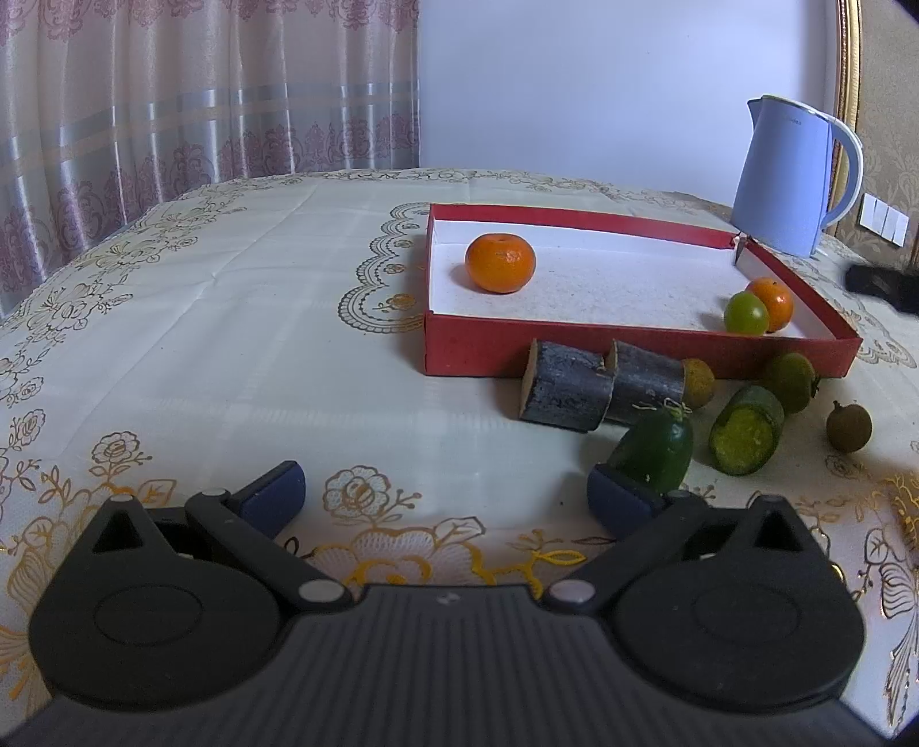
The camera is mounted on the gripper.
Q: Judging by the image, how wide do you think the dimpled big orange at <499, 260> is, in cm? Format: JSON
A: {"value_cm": 4.6}
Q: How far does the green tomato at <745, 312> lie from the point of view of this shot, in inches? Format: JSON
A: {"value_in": 9.1}
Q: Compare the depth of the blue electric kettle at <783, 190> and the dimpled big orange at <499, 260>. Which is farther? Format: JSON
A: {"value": "blue electric kettle"}
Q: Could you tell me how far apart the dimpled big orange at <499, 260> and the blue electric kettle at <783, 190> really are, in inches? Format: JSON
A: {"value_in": 20.0}
